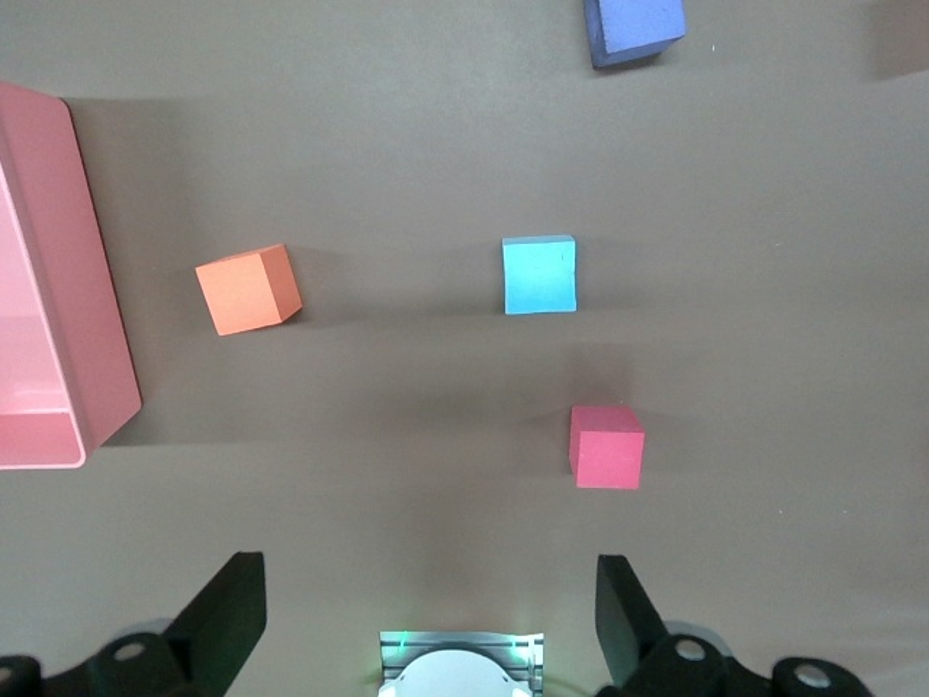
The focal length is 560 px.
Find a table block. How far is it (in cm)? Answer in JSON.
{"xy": [607, 436], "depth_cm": 51.2}
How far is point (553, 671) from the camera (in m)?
0.681
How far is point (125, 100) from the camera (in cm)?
49.1
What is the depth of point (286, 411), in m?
0.582
